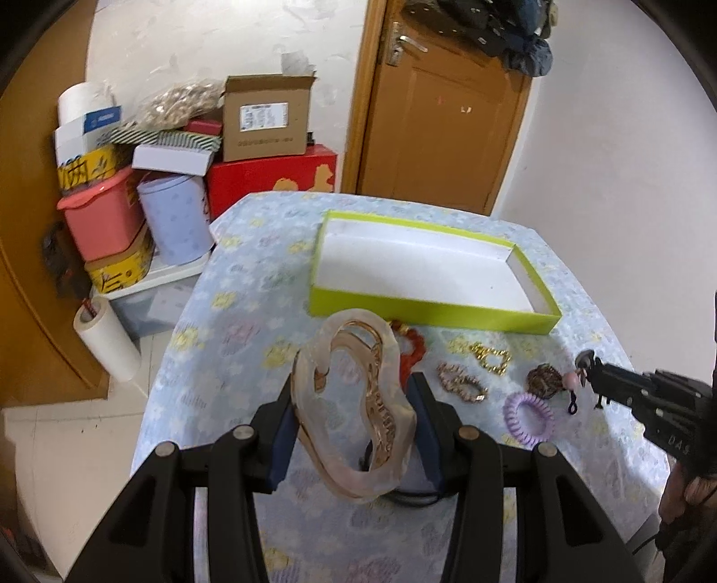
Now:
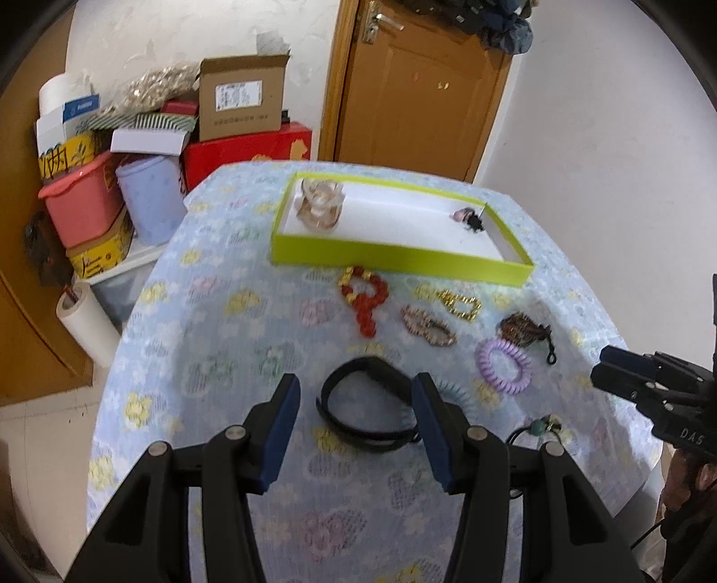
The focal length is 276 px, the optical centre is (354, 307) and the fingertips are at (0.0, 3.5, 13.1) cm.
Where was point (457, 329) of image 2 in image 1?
[489, 384]
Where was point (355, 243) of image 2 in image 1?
[392, 295]
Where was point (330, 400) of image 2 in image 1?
[371, 458]
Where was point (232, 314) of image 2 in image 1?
[271, 368]
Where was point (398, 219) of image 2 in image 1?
[430, 264]
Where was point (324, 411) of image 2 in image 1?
[365, 469]
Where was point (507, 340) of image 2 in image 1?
[533, 393]
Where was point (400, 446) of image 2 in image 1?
[434, 502]
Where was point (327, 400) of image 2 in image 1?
[368, 458]
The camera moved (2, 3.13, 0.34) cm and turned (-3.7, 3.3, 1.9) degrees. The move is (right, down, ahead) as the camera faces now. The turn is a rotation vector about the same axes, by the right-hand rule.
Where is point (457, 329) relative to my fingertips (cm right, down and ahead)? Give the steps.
Same point in image 1: (489, 384)
Lens distortion: too large to triangulate
Estimated depth ≈ 22.3 cm
Right of the camera ≈ 8.8 cm
Down from the camera ≈ 1.8 cm
Offset = (right, down, depth) - fingertips = (8.8, 1.8, 22.3) - (0.0, 3.5, 13.1) = (8.8, -1.7, 9.2) cm
Would closing now pinch that exact spot? no
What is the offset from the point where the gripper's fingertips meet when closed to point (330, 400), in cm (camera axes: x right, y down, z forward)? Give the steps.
Same point in image 1: (371, 458)
Lens distortion: too large to triangulate
Estimated depth ≈ 16.7 cm
Right of the camera ≈ -1.5 cm
Down from the camera ≈ 5.8 cm
Offset = (right, down, depth) - fingertips = (-1.5, 5.8, 16.7) - (0.0, 3.5, 13.1) = (-1.5, 2.3, 3.6) cm
Would closing now pinch that exact spot? no
